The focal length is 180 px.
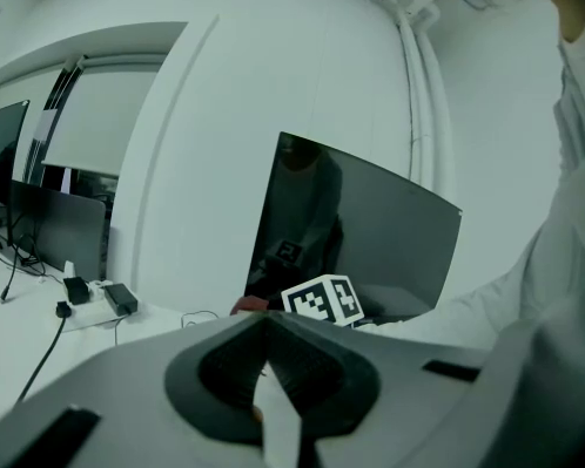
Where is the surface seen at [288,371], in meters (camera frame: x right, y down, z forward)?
(0.000, 0.076, 0.085)

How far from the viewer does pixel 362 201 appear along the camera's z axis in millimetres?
354

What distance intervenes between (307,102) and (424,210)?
0.520 m

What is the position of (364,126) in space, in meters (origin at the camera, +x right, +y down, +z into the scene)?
(0.304, -0.432, 0.637)

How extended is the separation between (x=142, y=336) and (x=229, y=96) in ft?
2.349

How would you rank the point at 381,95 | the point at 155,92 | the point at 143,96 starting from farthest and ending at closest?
1. the point at 381,95
2. the point at 143,96
3. the point at 155,92

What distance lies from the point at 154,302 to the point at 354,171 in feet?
2.202

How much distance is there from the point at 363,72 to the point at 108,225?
119.0 centimetres

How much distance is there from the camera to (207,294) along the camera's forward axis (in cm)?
50.4

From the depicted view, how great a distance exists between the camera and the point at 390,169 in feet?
2.274

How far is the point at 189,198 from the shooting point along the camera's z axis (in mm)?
465

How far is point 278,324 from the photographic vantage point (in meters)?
0.093

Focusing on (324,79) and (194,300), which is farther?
(324,79)

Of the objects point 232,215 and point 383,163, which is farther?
point 383,163

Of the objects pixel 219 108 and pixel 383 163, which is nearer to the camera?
pixel 219 108

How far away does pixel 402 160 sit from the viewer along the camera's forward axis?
714 mm

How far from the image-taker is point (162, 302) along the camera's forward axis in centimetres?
46.0

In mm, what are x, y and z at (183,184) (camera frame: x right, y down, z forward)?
(-321, -147, 455)

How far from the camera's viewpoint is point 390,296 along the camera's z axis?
42.2cm

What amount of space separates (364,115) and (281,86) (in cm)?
35.9

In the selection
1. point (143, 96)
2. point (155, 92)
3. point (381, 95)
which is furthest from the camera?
point (381, 95)

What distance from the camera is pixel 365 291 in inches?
15.52

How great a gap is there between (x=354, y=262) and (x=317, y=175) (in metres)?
0.194
